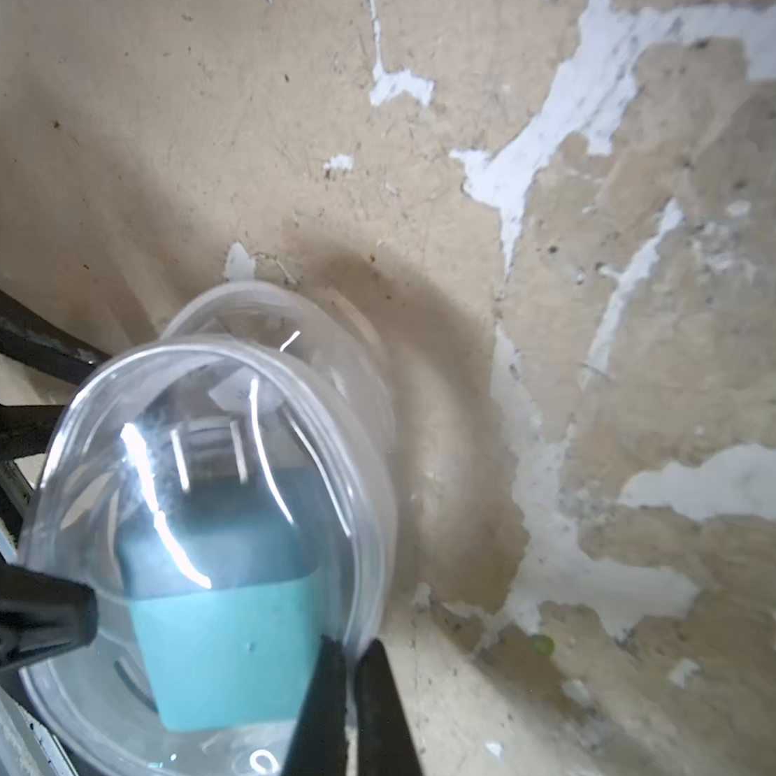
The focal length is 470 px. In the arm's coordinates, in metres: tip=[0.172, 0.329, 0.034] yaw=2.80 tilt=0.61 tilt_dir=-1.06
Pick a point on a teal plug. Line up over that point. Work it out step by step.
Teal plug: pixel (232, 659)
Where the gripper would land: (398, 608)
Error right in the picture ≈ -0.019 m
Error up in the picture ≈ 0.004 m
Picture right, in the arm's axes = (cos(yaw), sin(yaw)) = (cos(2.80), sin(2.80)) = (-0.942, 0.335)
Picture up, in the arm's axes = (-sin(yaw), cos(yaw)) = (-0.335, -0.942)
Move = error right · picture right + error up · picture up = -0.019 · (-0.942, 0.335) + 0.004 · (-0.335, -0.942) = (0.017, -0.010) m
Goal = tip + move = (0.172, 0.329) + (0.017, -0.010) = (0.189, 0.319) m
Distance to move = √(0.017² + (-0.010)²) = 0.01972 m
Lined up before moving (within 0.02 m)? 0.01972 < 0.02, so yes
